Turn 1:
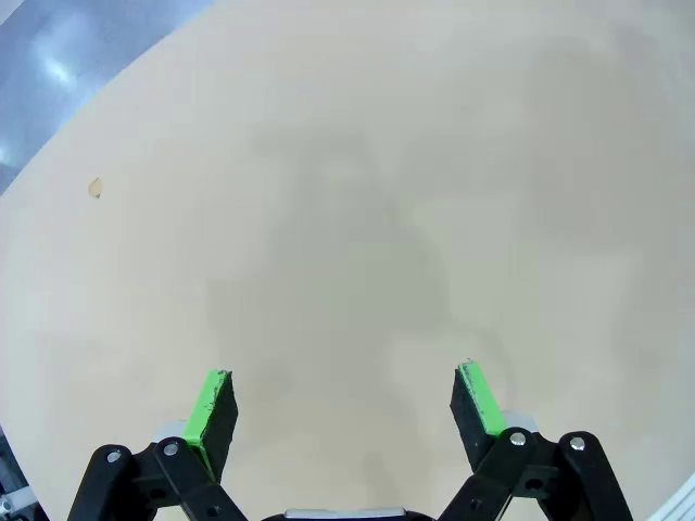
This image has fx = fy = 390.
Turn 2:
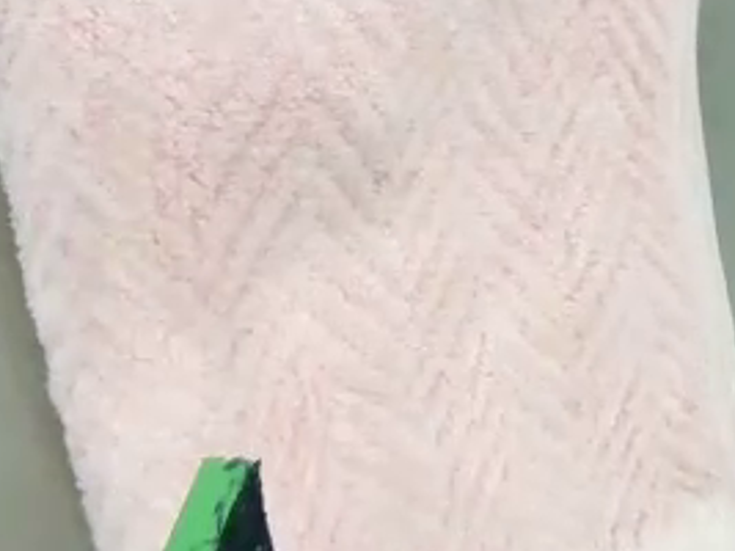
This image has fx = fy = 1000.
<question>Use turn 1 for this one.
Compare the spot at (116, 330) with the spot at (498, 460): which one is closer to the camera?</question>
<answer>spot at (498, 460)</answer>
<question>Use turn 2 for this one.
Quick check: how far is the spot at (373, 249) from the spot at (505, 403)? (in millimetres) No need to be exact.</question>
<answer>54</answer>
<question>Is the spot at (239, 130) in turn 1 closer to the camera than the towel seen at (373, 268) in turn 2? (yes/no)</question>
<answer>no</answer>
